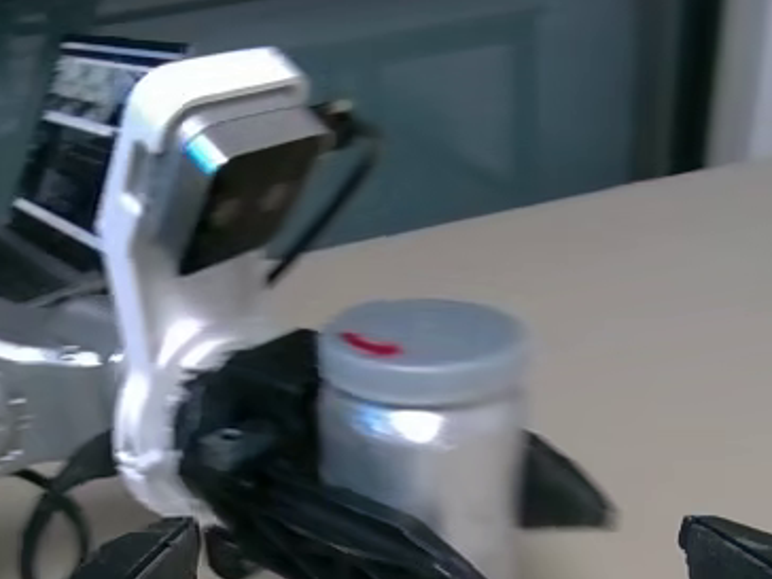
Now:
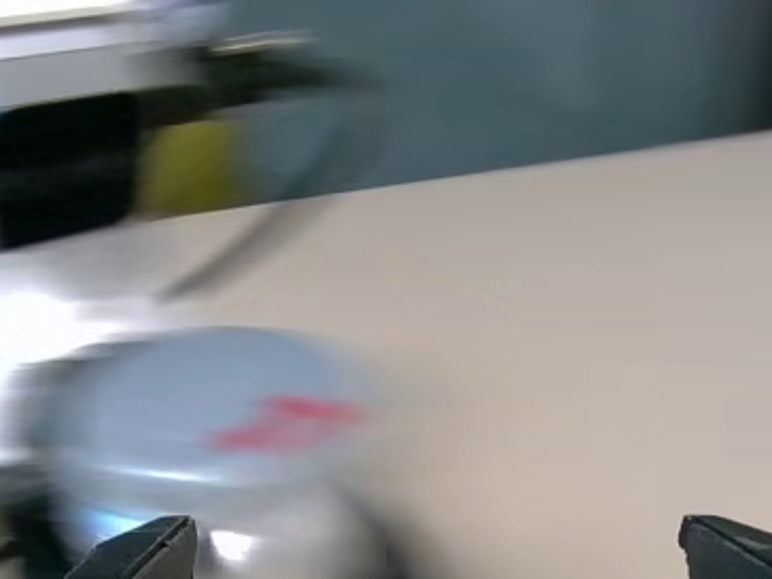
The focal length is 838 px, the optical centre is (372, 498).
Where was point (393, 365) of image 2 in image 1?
hidden
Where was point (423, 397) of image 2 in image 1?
hidden
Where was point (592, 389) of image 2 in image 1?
[601, 407]
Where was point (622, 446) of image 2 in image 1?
[642, 455]
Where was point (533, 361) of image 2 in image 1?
[539, 386]
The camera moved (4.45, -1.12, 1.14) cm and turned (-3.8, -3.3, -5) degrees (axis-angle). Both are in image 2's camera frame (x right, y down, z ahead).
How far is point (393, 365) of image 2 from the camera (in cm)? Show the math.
Match in image 1: hidden, so can't triangulate
Estimated depth ~ 49.5 cm
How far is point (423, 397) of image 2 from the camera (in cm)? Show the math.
Match in image 1: hidden, so can't triangulate
Estimated depth ~ 46.2 cm
